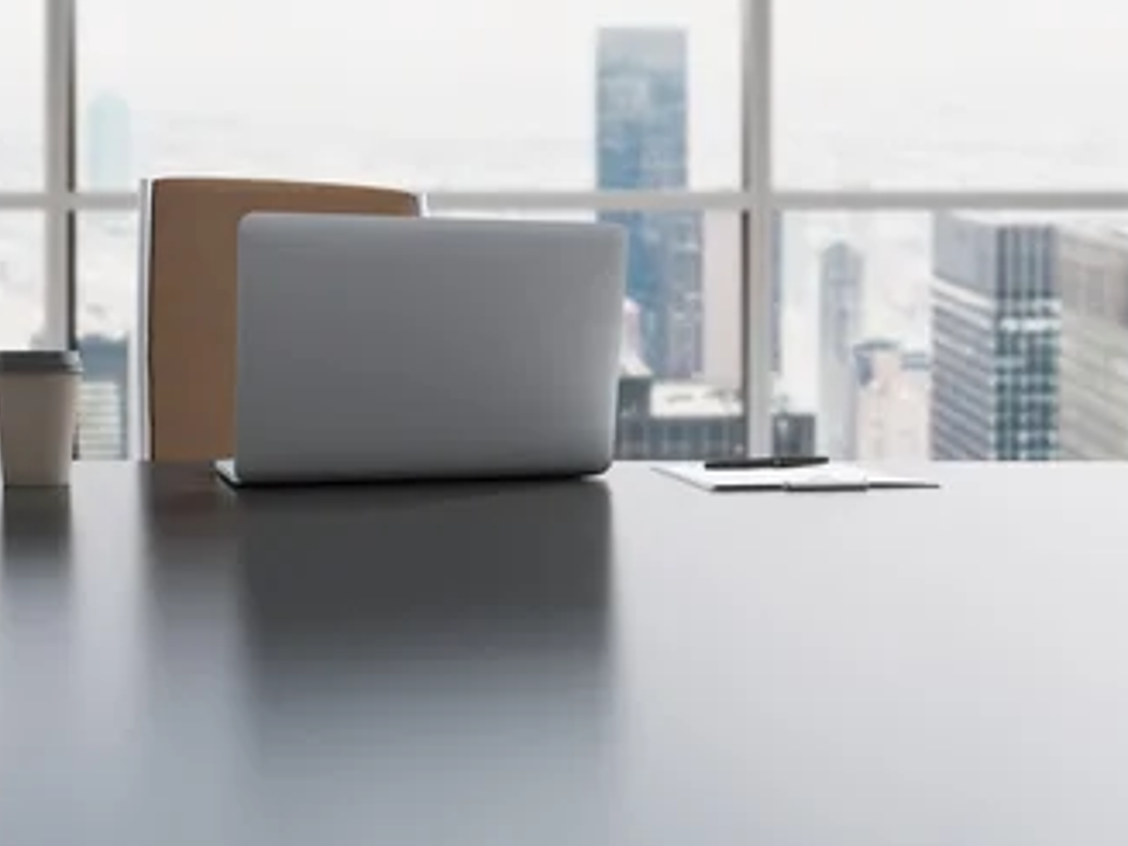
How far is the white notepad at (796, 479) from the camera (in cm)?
243.9
